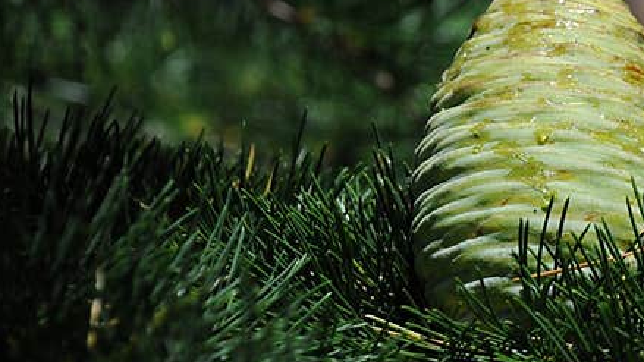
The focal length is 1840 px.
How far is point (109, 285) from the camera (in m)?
0.338
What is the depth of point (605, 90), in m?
0.405
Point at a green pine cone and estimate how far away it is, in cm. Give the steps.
Position in the image: (540, 131)
Edge pixels: (426, 289), (628, 8)
Span in the image = √((628 − 426)² + (289 − 8)²) = 346 px
Actual span ≈ 7.6 cm
Distance from the camera = focal length × actual span / span in the image = 1840 × 7.6 / 346 = 40.4 cm
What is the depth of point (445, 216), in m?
0.397
